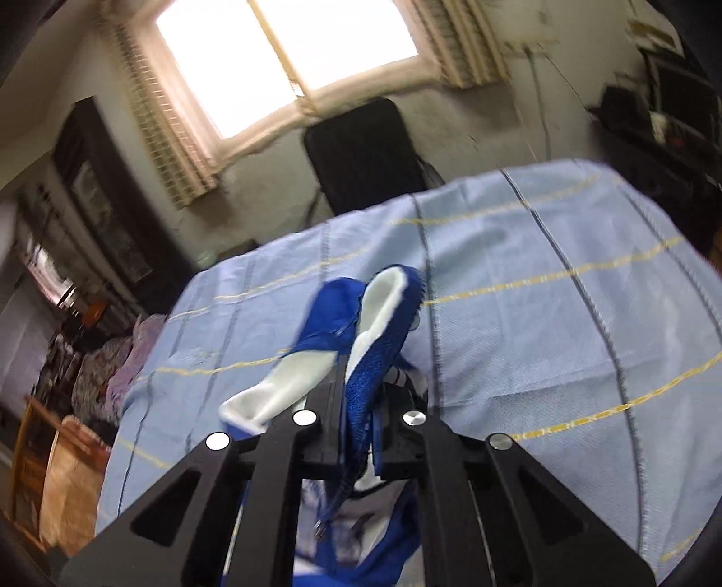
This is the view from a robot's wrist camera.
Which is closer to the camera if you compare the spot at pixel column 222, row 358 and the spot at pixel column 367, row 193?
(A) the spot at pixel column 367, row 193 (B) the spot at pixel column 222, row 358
(B)
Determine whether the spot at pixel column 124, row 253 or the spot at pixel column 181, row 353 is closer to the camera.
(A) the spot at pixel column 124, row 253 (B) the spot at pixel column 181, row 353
(B)
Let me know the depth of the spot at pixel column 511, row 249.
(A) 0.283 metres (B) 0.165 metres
(A)
